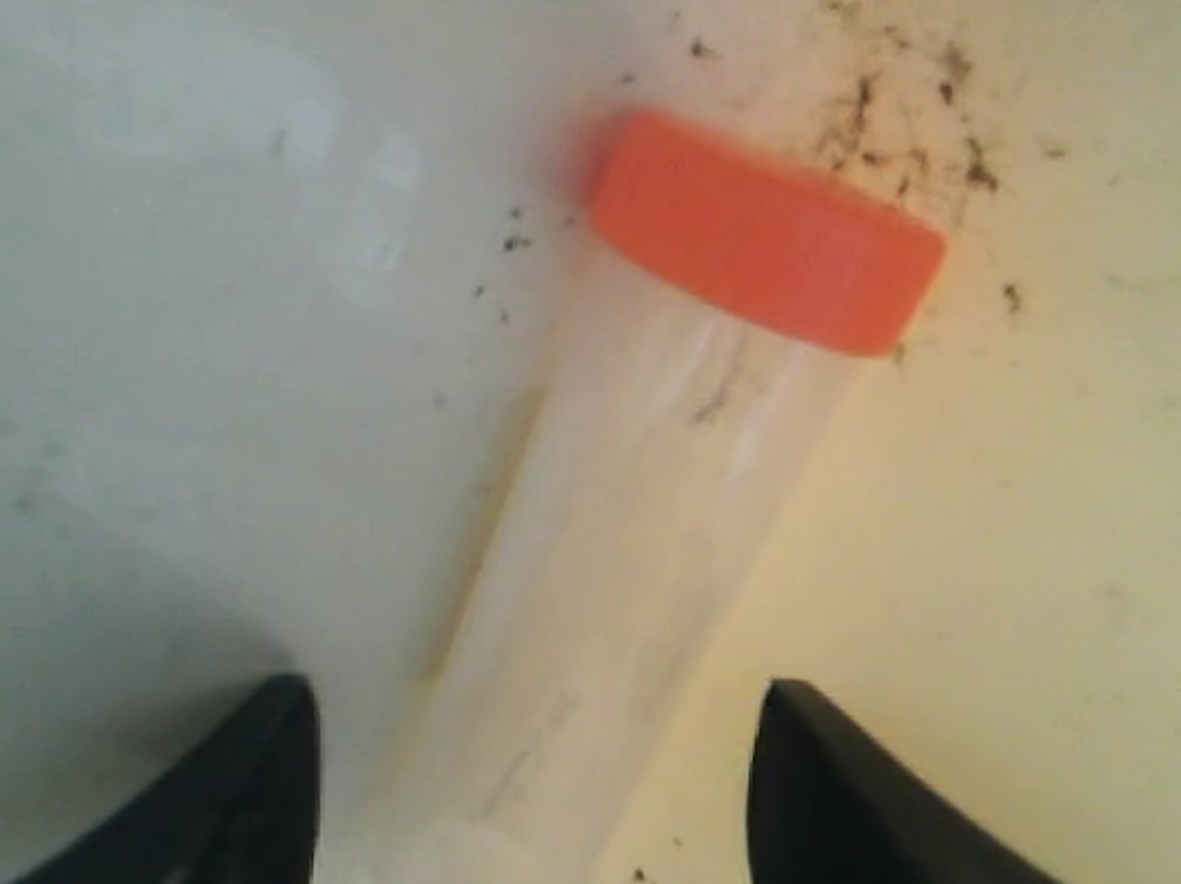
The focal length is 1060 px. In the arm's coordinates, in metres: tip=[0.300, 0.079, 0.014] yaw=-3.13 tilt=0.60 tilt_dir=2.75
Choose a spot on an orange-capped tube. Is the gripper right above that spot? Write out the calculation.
Orange-capped tube: pixel (691, 398)
Going straight down, the gripper lands at: (461, 658)
Gap right in the picture ≈ 0.030 m
Gap up in the picture ≈ 0.031 m
Picture right, in the arm's axes = (cos(yaw), sin(yaw)) = (cos(-3.13), sin(-3.13)) = (-1.000, -0.012)
Picture up, in the arm's axes = (-sin(yaw), cos(yaw)) = (0.012, -1.000)
Move = gap right × picture right + gap up × picture up = 0.030 × (-1.000, -0.012) + 0.031 × (0.012, -1.000) = (-0.030, -0.031) m
Target = tip + move = (0.300, 0.079) + (-0.030, -0.031) = (0.270, 0.048) m
Distance to move = √((-0.030)² + (-0.031)²) = 0.043 m
Lined up (within 0.02 m)? 0.043 ≥ 0.02, so no
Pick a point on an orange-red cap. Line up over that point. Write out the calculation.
Orange-red cap: pixel (753, 232)
Going straight down, the gripper lands at: (461, 658)
Gap right in the picture ≈ 0.021 m
Gap up in the picture ≈ 0.059 m
Picture right, in the arm's axes = (cos(yaw), sin(yaw)) = (cos(-3.13), sin(-3.13)) = (-1.000, -0.012)
Picture up, in the arm's axes = (-sin(yaw), cos(yaw)) = (0.012, -1.000)
Move = gap right × picture right + gap up × picture up = 0.021 × (-1.000, -0.012) + 0.059 × (0.012, -1.000) = (-0.020, -0.059) m
Target = tip + move = (0.300, 0.079) + (-0.020, -0.059) = (0.280, 0.020) m
Distance to move = √((-0.020)² + (-0.059)²) = 0.062 m
Lined up before moving (within 0.02 m)? 0.062 ≥ 0.02, so no
